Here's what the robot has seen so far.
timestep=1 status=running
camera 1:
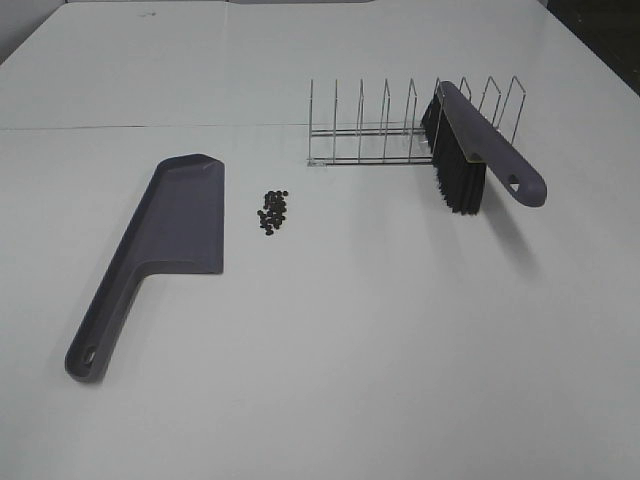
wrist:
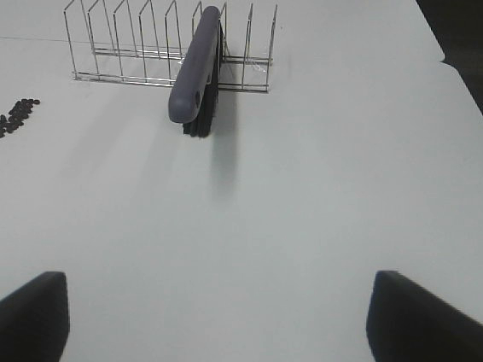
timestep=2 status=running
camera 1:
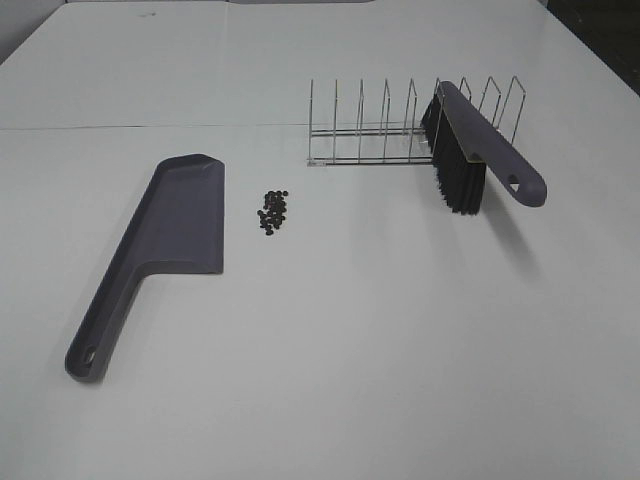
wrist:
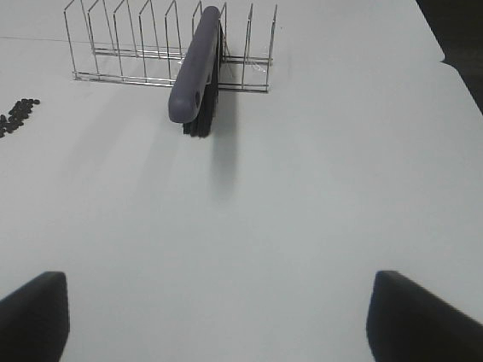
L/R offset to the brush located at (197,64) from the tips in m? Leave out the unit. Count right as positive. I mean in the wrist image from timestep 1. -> -0.015
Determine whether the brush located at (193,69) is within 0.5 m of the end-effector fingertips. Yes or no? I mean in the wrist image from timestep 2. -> yes
